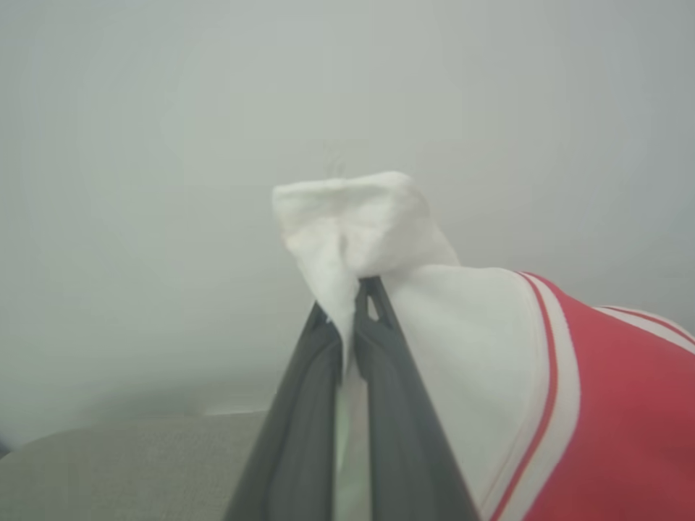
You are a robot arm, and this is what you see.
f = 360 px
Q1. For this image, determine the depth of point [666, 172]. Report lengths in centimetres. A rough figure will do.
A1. 44

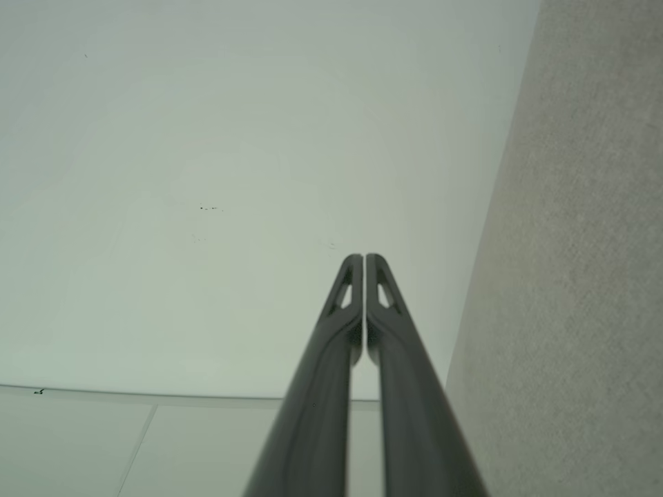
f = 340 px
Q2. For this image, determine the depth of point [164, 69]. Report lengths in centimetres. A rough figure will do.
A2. 58

